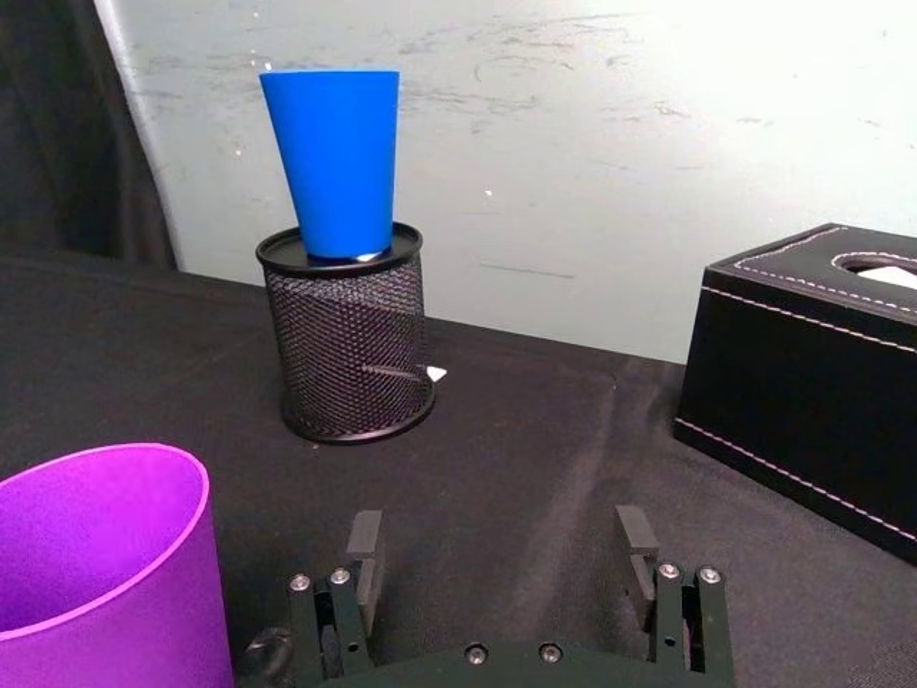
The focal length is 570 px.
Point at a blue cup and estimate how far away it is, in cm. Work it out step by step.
Location: (333, 118)
Endpoints: (284, 164), (394, 164)
Span in the image = 394 - 284 = 110 px
Physical span ~ 5.0 cm
Distance from the camera = focal length * physical span / span in the image = 570 * 5.0 / 110 = 25.9 cm
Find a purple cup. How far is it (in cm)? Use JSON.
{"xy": [112, 598], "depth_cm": 11.1}
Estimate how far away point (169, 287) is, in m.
0.52
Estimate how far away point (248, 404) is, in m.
0.34
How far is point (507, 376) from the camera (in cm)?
36.2
